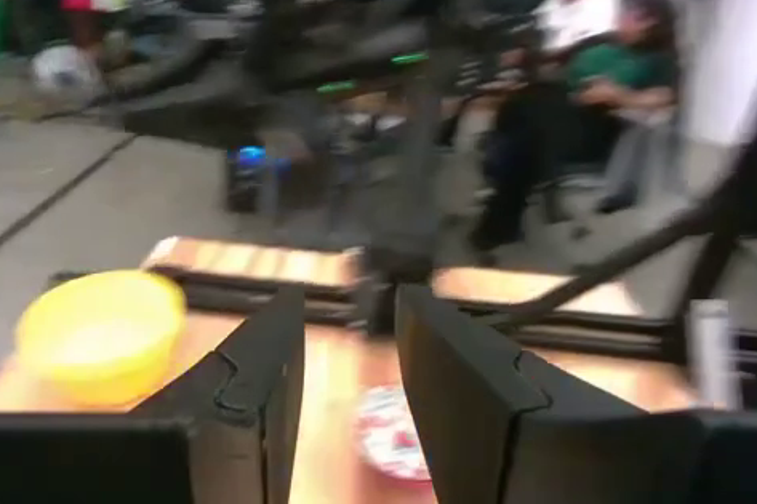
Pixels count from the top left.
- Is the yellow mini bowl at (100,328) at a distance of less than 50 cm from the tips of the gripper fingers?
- yes
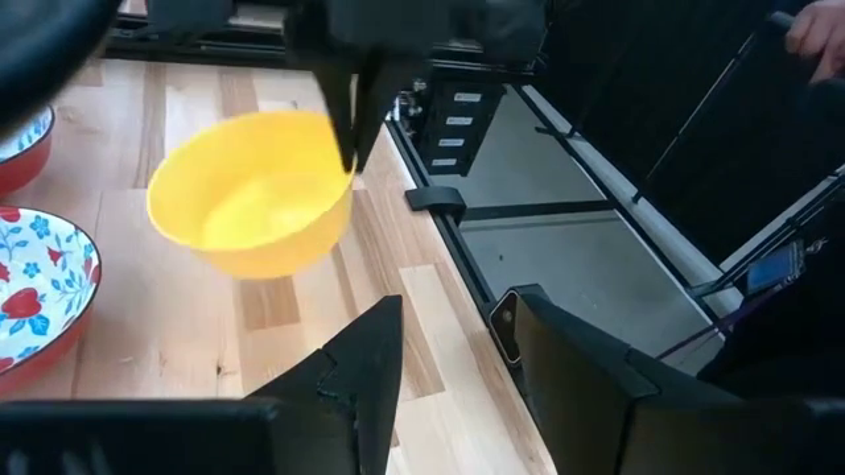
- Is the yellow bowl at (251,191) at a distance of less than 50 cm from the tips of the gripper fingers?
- yes
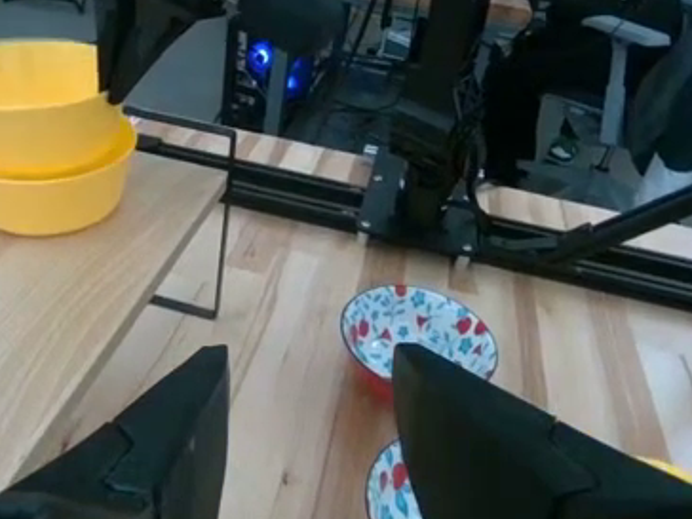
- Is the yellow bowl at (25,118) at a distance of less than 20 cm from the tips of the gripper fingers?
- no
